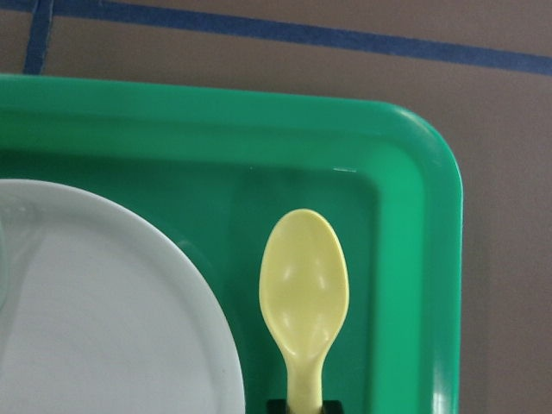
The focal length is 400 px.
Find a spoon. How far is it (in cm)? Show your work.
Pixel: (304, 285)
Endpoints: (261, 311), (346, 311)
Size in pixels = 346 − 261 = 85 px
Physical size ≈ 3.4 cm
Distance = focal length × physical size / size in pixels = 400 × 3.4 / 85 = 16.0 cm
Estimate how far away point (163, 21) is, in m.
0.191
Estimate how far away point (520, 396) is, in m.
0.187
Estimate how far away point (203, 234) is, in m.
0.182
